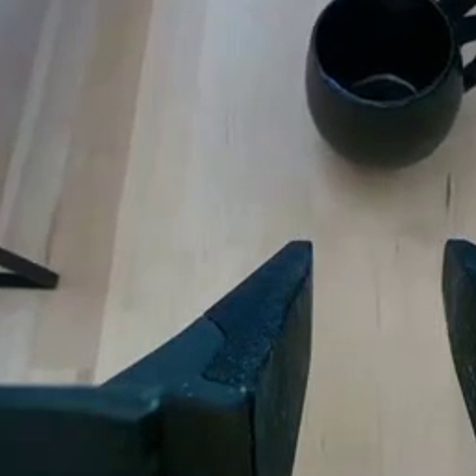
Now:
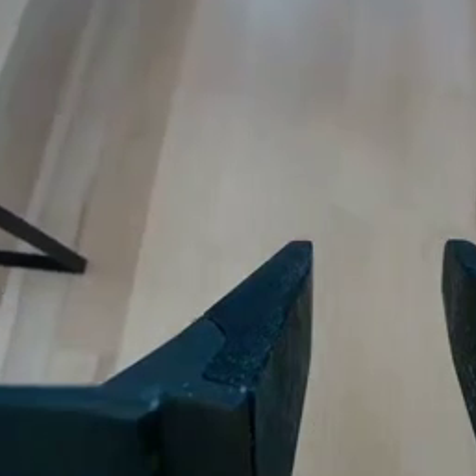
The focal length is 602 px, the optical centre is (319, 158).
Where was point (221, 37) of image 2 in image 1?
[181, 40]
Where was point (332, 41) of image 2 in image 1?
[294, 37]
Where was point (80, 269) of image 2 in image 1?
[52, 285]
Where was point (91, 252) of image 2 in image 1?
[62, 267]
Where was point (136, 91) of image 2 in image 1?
[97, 100]
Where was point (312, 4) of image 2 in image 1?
[271, 1]
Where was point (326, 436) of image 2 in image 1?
[310, 434]
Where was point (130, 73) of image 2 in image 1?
[91, 81]
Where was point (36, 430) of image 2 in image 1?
on the gripper
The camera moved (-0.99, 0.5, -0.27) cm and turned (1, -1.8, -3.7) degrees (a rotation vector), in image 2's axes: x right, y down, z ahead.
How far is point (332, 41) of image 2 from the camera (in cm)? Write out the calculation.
In image 1: (294, 37)
Lens distortion: small
With the camera's turn undone = (294, 37) rotated by (-1, 1.8, 3.7) degrees = (320, 47)
Parallax in x = 320 - 332 = -12 px
Pixels from centre = 320 - 319 = 1 px
Depth = (focal length × move right - pixels from centre × move ahead) / parallax = (602 × (-0.99) - 1 × (-0.27)) / (-12) = (-595.98 - (-0.27)) / (-12) = -595.71 / (-12) = 49.6 cm
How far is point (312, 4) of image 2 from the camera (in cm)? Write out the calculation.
In image 1: (271, 1)
Lens distortion: small
With the camera's turn undone = (271, 1) rotated by (-1, 1.8, 3.7) degrees = (300, 10)
Parallax in x = 300 - 312 = -12 px
Pixels from centre = 300 - 319 = -19 px
Depth = (focal length × move right - pixels from centre × move ahead) / parallax = (602 × (-0.99) - (-19) × (-0.27)) / (-12) = (-595.98 - 5.13) / (-12) = -601.11 / (-12) = 50.1 cm
